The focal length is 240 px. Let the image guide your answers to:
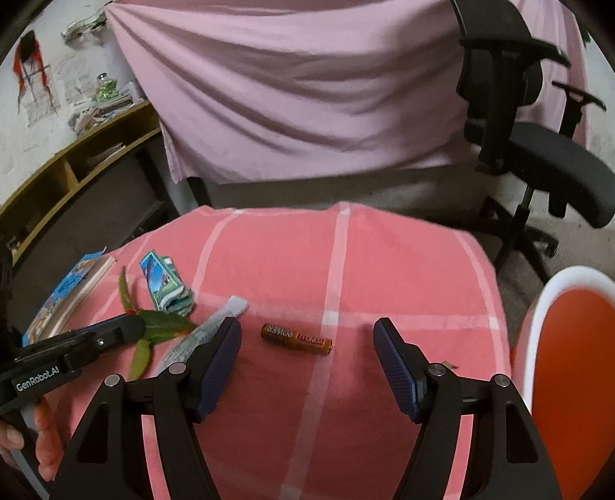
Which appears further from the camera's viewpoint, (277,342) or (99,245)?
(99,245)

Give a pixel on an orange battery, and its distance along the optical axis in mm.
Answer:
(297, 339), 125 mm

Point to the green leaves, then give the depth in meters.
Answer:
[165, 323], 0.135 meters

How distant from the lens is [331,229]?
18.1 centimetres

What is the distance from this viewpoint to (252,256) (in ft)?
0.580

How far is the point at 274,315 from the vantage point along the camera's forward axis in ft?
0.470

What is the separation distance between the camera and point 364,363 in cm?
11.2

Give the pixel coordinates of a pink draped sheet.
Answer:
(307,94)

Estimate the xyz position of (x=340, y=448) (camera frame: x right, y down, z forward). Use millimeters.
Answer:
(15, 89, 80)

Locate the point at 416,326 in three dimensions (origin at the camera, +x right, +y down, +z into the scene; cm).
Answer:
(6.1, 4.2, 12.1)

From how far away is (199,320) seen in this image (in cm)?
14.9

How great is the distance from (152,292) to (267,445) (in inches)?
5.45

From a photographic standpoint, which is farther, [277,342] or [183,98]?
[183,98]

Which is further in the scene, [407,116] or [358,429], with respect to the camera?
[407,116]

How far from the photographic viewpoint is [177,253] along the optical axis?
19.8 centimetres

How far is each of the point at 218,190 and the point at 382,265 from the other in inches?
43.43

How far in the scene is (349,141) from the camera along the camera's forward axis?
76.3 cm

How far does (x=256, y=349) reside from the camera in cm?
12.8

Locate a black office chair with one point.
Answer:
[542, 153]

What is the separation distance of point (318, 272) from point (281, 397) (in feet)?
0.269

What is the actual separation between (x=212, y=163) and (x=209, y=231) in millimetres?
787
